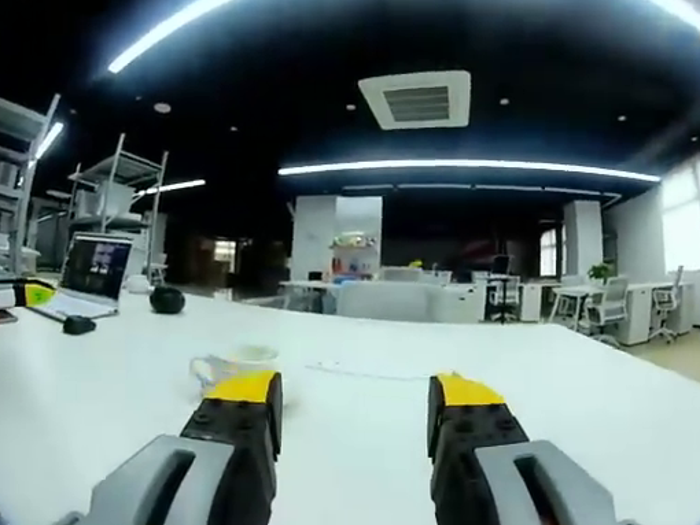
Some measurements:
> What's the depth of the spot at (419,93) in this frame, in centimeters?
around 216.7 centimeters
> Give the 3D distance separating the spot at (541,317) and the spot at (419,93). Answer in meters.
around 4.638 meters
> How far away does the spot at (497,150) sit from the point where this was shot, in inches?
around 126.6 inches
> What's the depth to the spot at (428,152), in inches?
around 141.0 inches
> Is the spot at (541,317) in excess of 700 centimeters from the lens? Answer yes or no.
no
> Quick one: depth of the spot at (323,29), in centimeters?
around 160.0 centimeters
